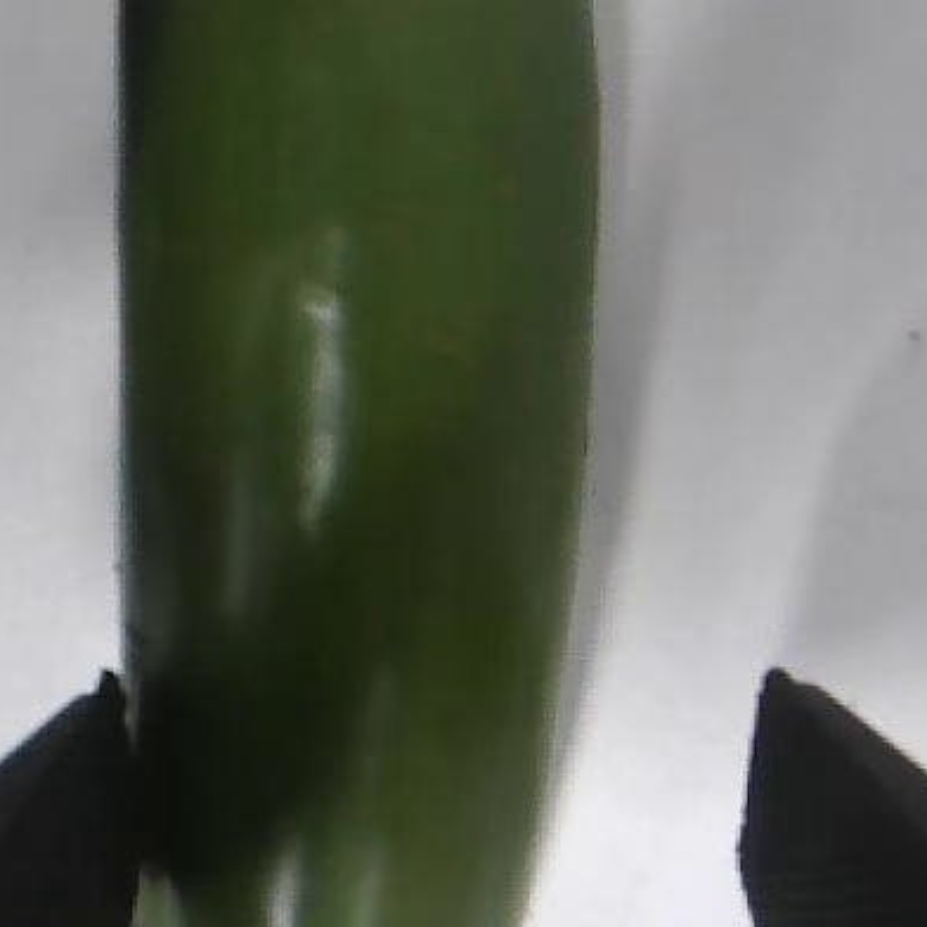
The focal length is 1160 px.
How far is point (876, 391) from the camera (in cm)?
13.3
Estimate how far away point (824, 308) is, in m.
0.131
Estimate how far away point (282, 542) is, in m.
0.101
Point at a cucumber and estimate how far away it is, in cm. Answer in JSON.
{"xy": [355, 474], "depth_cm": 10.0}
